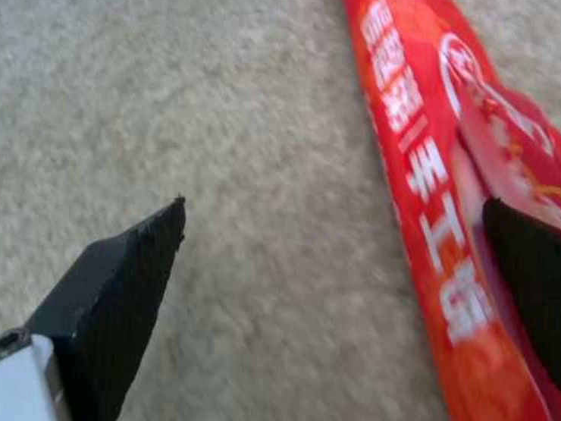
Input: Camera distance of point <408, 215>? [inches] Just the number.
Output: 4.5
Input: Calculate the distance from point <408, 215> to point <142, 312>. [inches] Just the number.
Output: 3.1
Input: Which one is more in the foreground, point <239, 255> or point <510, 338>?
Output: point <510, 338>
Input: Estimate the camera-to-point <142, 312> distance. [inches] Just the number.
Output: 3.8
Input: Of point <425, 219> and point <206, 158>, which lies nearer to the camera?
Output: point <425, 219>
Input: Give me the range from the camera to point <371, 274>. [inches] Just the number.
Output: 4.7
